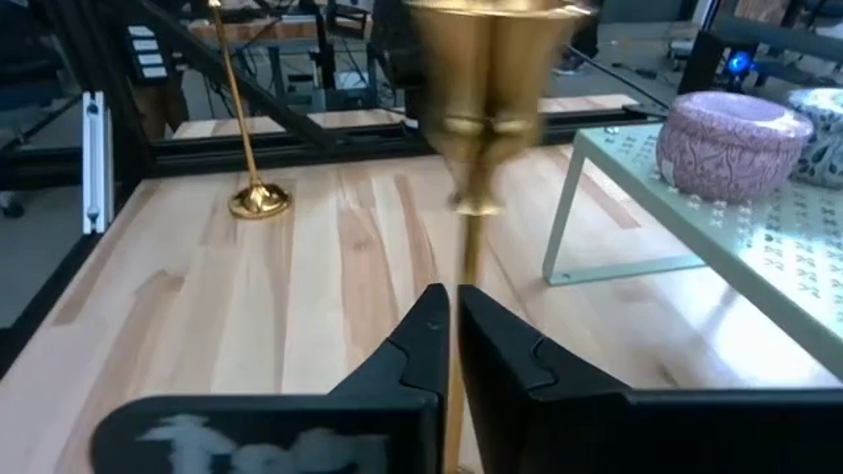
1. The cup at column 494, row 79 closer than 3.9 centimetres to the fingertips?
nope
